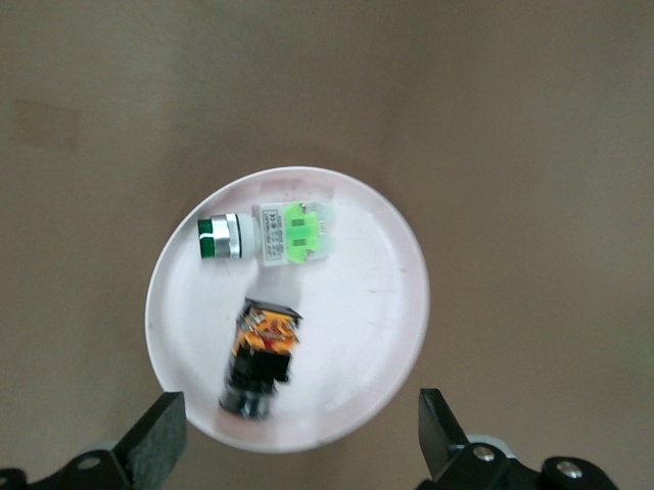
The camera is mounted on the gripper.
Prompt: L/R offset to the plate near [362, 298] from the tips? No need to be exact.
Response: 3 centimeters right to line up with the plate.

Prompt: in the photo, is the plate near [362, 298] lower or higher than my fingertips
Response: The plate near [362, 298] is higher in the photo.

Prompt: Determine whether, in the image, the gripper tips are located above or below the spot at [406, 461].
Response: The gripper tips appear above the spot at [406, 461] in the image.

